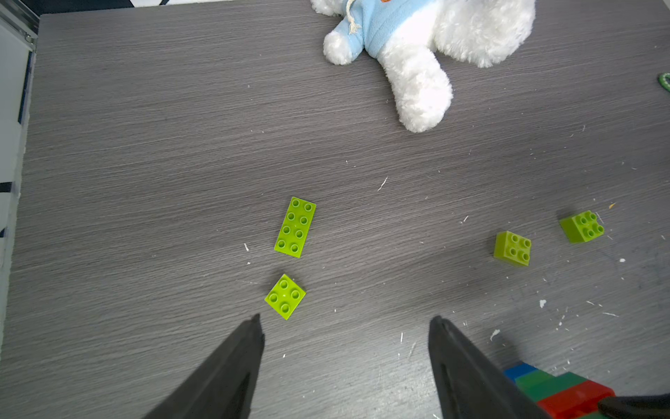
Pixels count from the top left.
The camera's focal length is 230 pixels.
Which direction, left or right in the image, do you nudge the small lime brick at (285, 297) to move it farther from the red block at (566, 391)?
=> left
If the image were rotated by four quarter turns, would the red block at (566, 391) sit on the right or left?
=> right
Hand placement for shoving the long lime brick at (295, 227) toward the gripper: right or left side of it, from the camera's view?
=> left
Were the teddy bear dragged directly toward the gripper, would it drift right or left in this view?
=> left
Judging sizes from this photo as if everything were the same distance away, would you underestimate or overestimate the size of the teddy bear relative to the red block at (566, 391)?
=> underestimate
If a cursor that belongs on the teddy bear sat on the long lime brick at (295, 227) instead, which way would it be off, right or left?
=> left
